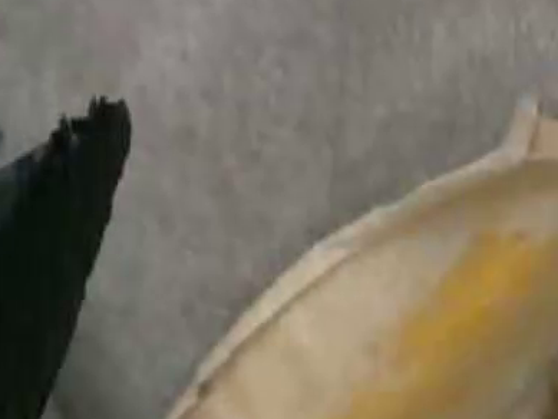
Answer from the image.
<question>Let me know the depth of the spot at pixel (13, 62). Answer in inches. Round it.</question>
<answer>Its depth is about 12 inches.</answer>
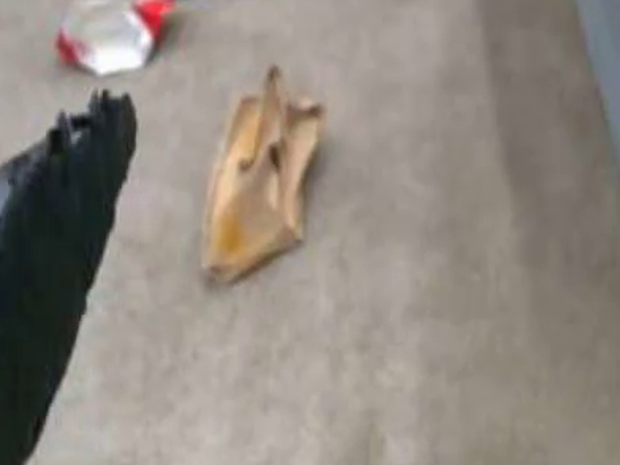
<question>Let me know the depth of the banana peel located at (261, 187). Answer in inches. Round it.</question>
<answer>Its depth is about 30 inches.</answer>
